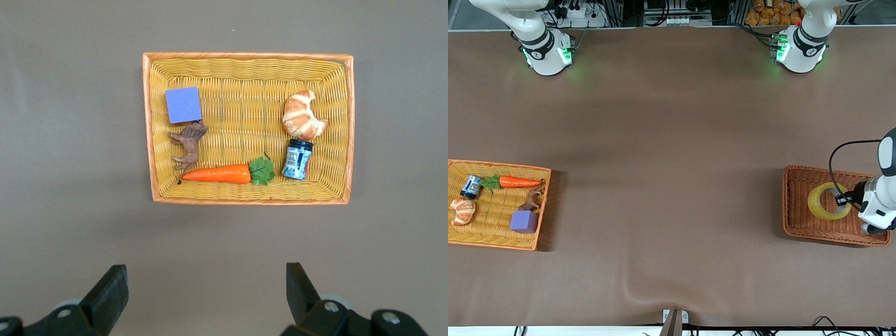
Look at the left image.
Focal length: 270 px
<question>How far does the camera sit from the yellow basket seen at (244, 58)? A rough figure will do.</question>
<answer>It's 49 centimeters away.</answer>
<question>What lateral offset do the fingertips have to make up to be aligned with the yellow basket seen at (244, 58)? A rough figure will do.</question>
<answer>5 centimeters right.</answer>
<question>Relative to the claw's center line in the wrist camera, how far up or down is the yellow basket seen at (244, 58)? A rough figure will do.</question>
<answer>Just 22 centimeters up.</answer>
